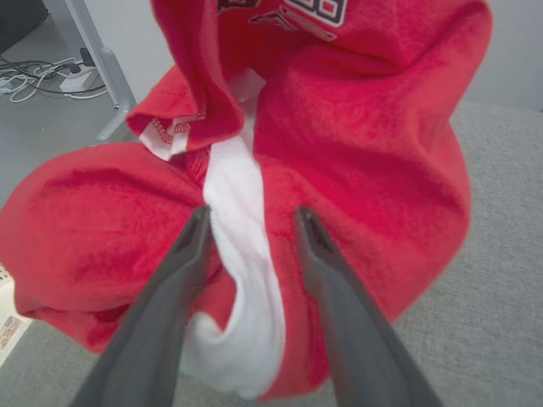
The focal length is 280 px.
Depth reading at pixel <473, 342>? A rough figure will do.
13 cm
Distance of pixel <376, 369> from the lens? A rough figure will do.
6 cm
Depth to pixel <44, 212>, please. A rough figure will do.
12 cm
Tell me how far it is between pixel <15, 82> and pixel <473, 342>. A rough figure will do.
163 cm
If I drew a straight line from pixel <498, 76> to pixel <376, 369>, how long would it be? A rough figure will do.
59 cm
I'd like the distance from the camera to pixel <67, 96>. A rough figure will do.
98 cm
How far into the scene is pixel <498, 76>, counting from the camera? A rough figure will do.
45 cm
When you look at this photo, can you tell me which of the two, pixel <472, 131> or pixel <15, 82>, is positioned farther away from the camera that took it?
pixel <15, 82>
